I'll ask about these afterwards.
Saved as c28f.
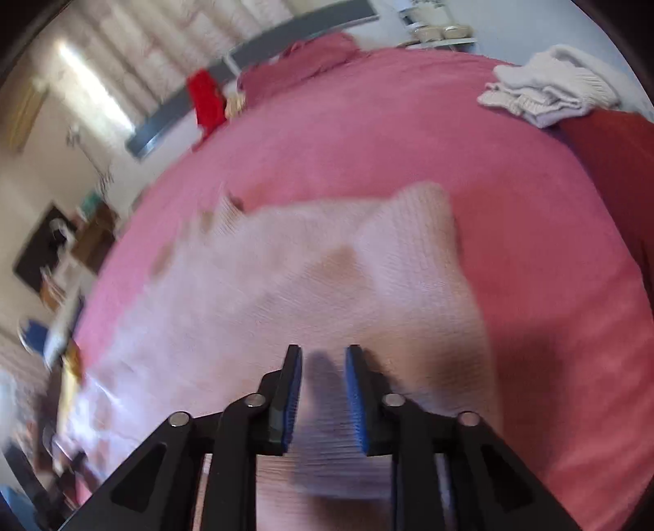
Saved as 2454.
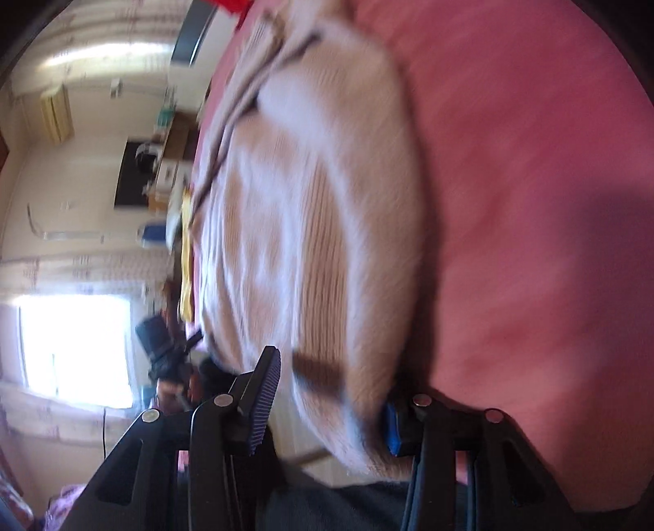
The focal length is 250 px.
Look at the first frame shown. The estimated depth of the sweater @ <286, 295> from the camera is 0.16 m.
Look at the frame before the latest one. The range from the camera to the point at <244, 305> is 0.18 m.
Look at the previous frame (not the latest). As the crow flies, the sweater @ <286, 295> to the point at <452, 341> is 0.10 m.
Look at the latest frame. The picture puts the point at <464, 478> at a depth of 0.06 m.
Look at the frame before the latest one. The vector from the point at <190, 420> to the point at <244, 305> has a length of 0.12 m.
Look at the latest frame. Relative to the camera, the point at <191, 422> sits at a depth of 0.06 m.
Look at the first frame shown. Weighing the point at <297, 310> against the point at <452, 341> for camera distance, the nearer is the point at <452, 341>.
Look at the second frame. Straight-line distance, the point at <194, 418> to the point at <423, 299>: 0.08 m.
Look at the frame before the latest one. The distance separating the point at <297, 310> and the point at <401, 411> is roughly 0.10 m.
